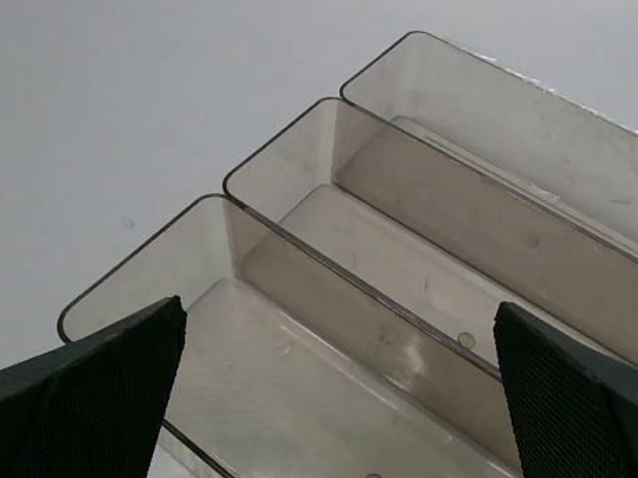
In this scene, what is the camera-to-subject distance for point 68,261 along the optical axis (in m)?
0.267

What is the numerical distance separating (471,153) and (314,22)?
14.8 centimetres

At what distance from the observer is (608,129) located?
0.258 m

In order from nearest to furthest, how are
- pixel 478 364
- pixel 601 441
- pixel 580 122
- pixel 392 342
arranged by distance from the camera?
pixel 601 441
pixel 478 364
pixel 392 342
pixel 580 122

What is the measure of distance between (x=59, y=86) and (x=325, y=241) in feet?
0.617

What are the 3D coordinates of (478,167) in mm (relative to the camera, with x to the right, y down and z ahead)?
(94, -42, 316)

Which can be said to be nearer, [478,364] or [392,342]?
[478,364]

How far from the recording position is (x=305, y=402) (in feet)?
0.750

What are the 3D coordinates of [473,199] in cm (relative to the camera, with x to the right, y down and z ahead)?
(7.3, -1.9, 25.4)

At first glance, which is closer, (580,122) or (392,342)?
(392,342)

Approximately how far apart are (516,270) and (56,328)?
215 mm

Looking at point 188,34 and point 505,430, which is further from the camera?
point 188,34

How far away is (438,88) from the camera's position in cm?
30.4

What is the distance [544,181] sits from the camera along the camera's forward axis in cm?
30.6

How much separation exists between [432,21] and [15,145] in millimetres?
283

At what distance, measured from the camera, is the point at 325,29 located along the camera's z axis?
37.8 centimetres

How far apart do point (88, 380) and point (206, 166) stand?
0.214m

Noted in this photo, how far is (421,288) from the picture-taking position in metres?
0.268

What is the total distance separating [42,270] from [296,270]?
12.6 centimetres

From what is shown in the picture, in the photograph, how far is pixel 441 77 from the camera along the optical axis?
0.299 m

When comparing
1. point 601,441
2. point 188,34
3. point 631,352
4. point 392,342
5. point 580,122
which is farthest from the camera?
point 188,34

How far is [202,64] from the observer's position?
0.349 m

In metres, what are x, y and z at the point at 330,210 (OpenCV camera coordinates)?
(0.006, -0.015, 0.294)
